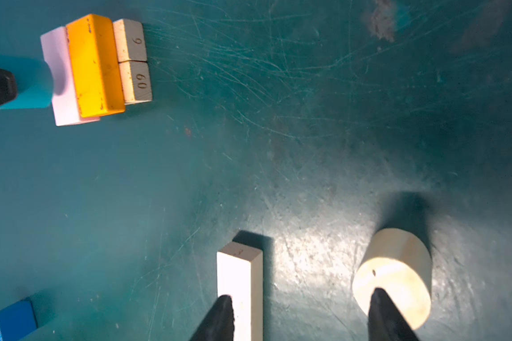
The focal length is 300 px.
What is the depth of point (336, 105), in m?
0.152
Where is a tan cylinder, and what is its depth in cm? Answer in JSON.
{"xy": [395, 267], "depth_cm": 11.9}
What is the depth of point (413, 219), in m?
0.142
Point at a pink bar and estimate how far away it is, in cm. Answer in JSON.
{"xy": [54, 39], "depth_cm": 20.2}
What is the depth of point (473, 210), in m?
0.131
